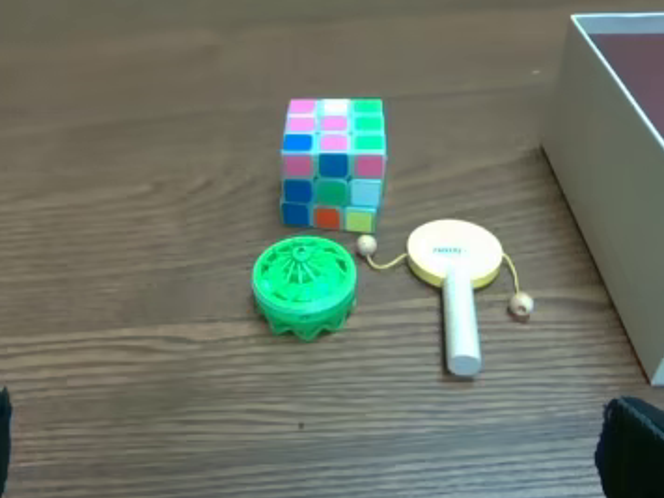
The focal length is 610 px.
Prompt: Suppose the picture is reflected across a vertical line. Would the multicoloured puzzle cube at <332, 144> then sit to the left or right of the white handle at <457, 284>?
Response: Right.

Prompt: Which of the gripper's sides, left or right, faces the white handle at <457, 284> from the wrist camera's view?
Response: Right.

